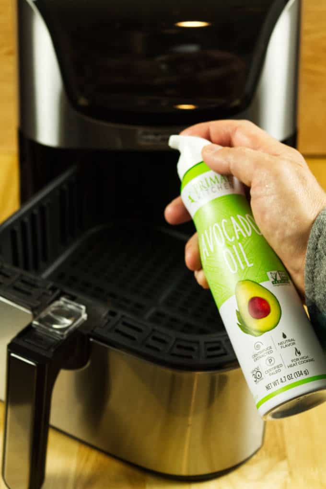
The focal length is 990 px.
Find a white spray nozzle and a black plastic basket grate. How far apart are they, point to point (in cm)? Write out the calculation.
White spray nozzle: pixel (187, 151), depth ≈ 67.8 cm
Black plastic basket grate: pixel (139, 277), depth ≈ 89.1 cm
Offset in the image plane ≈ 10.1 cm
Depth offset = 89.1 − 67.8 = 21.3 cm
Straight-line distance = √(offset in the image plane² + depth offset²) = √(10.1² + 21.3²) = 23.6 cm
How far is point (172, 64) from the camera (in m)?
0.840
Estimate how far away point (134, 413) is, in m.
0.703
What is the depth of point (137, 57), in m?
0.838
